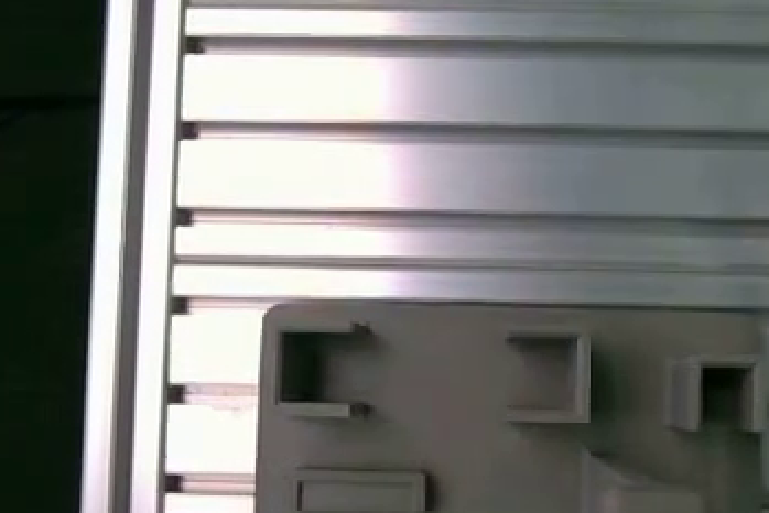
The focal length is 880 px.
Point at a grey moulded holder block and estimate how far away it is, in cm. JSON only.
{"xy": [708, 388], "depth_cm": 36.8}
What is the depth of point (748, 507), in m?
0.38
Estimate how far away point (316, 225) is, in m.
0.39
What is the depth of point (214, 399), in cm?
38.9
